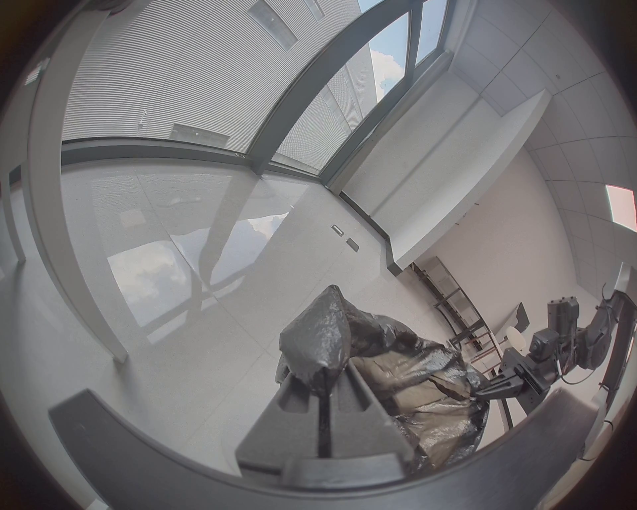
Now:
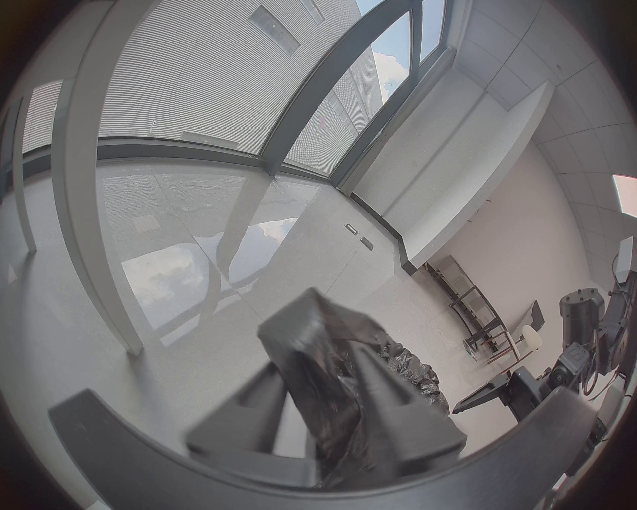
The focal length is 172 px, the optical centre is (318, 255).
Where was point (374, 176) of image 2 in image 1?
[364, 175]
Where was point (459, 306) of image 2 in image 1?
[444, 307]
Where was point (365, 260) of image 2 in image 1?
[351, 261]
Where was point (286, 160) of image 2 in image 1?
[274, 159]
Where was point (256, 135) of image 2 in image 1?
[245, 131]
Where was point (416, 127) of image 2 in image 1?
[409, 128]
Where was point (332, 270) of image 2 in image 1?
[316, 271]
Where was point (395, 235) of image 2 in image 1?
[382, 235]
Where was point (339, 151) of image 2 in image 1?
[331, 149]
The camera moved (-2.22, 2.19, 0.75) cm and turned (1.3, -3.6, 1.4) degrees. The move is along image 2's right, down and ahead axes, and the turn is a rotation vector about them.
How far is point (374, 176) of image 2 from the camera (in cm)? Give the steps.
Match in image 1: (364, 175)
Lens distortion: too large to triangulate
Depth by eye ~ 242.9 cm
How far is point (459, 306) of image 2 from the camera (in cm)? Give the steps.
Match in image 1: (444, 307)
Lens distortion: too large to triangulate
Depth by eye ~ 223.9 cm
